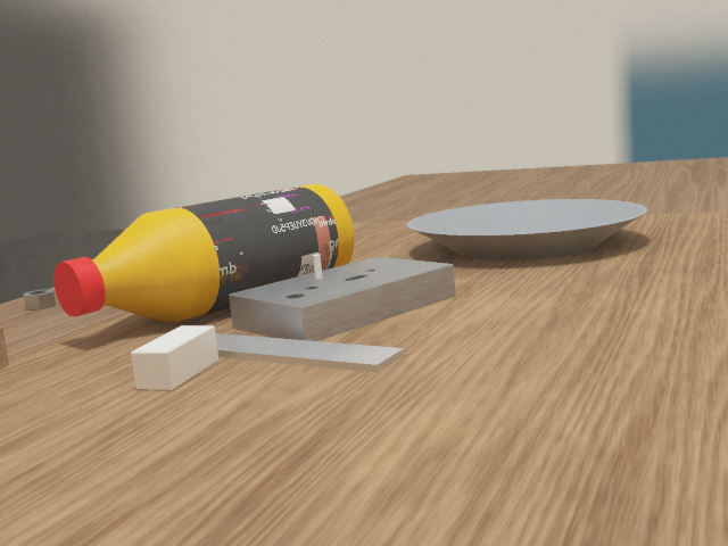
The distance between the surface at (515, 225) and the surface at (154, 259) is 13.2 inches.
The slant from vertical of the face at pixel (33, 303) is 0 degrees.
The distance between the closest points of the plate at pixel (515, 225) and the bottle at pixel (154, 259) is 2.4 inches.
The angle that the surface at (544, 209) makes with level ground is 32 degrees.
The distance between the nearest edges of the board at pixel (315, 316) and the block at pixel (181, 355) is 1.6 inches.
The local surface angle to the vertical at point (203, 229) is 41 degrees.
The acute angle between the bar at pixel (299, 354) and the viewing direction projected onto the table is 58 degrees.
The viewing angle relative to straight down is 79 degrees.
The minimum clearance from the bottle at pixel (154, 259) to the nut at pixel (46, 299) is 3.7 inches.
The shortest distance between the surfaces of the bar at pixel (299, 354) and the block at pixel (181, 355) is 0.2 inches.
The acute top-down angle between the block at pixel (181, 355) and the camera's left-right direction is 71 degrees.
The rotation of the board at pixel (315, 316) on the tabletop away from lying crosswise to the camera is 43 degrees.
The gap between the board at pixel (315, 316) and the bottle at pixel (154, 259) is 0.7 inches.
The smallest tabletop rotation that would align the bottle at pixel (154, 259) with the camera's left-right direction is 47 degrees.
